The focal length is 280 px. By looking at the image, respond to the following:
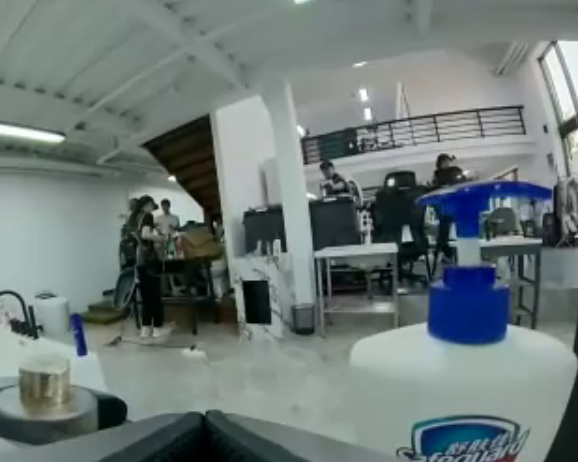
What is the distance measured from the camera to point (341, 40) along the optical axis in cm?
301.6

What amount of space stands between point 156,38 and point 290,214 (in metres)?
2.26

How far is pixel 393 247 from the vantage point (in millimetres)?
2630

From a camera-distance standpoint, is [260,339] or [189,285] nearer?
[260,339]

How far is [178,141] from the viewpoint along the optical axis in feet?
13.84

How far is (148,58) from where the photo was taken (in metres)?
2.58

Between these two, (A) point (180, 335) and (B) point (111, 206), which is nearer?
(A) point (180, 335)

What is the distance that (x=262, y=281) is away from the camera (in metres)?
2.72

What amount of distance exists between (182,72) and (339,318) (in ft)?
11.40

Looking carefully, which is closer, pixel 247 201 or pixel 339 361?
pixel 339 361

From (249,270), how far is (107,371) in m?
1.74

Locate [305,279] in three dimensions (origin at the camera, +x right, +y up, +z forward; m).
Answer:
(0.190, -0.520, 3.089)

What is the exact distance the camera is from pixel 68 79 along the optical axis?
233.7 cm

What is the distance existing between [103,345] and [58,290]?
1811 millimetres

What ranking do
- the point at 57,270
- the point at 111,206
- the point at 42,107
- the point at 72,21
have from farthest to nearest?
the point at 111,206, the point at 57,270, the point at 42,107, the point at 72,21

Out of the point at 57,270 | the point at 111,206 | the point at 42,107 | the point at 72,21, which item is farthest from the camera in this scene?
the point at 111,206

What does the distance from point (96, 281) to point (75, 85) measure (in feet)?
11.38

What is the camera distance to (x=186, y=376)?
82.06 inches

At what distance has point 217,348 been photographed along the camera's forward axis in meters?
2.68

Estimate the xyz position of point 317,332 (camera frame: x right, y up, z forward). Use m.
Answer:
(0.334, -1.080, 3.010)

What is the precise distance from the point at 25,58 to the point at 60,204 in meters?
2.75

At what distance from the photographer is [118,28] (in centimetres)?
201.0

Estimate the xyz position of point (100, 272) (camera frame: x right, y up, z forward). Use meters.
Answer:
(-3.485, -0.713, 4.427)
